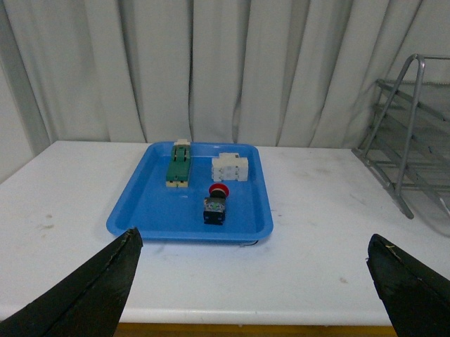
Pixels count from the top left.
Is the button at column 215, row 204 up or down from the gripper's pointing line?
To aim directly at the button at column 215, row 204, the end effector must shift, in its own frame, down.
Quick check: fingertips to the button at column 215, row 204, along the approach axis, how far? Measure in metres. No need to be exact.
Along the tool axis, the button at column 215, row 204 sits beyond the tool tip by 0.31 metres.
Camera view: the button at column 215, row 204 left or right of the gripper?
In this image, the button at column 215, row 204 sits on the gripper's left.
